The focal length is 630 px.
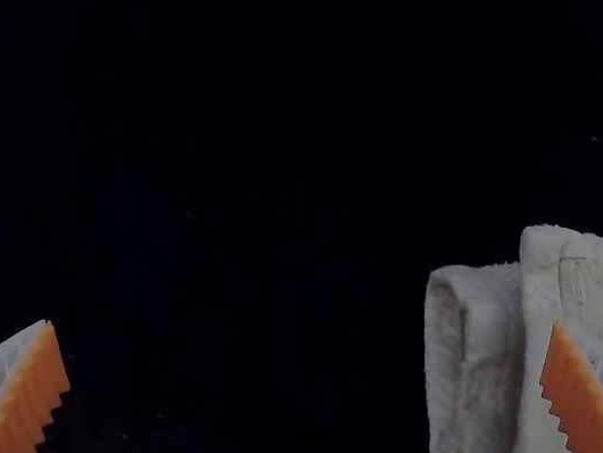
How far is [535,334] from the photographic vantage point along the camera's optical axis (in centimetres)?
16.9

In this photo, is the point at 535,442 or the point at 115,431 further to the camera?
the point at 115,431

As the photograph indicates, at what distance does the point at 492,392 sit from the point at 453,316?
2.7 cm

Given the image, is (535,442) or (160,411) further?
(160,411)

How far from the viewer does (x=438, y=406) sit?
182 mm

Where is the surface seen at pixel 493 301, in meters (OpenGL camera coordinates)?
(0.058, -0.022, -0.180)

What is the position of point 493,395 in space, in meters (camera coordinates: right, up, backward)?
(0.057, -0.050, -0.175)

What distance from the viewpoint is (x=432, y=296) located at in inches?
7.60

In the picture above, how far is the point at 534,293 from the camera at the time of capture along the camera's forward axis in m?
0.17

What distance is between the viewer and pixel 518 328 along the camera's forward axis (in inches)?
6.96

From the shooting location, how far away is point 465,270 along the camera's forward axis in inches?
7.62

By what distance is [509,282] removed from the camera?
185 mm

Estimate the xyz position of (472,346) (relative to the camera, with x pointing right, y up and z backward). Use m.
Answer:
(0.051, -0.036, -0.178)

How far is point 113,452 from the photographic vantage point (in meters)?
0.19

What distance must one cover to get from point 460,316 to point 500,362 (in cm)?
1.9

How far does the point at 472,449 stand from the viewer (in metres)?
0.17

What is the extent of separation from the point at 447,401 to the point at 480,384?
12mm

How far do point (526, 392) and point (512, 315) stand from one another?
0.081 feet

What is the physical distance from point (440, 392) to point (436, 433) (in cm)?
1.3

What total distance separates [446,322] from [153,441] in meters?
0.10

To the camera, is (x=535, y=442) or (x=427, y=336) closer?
(x=535, y=442)
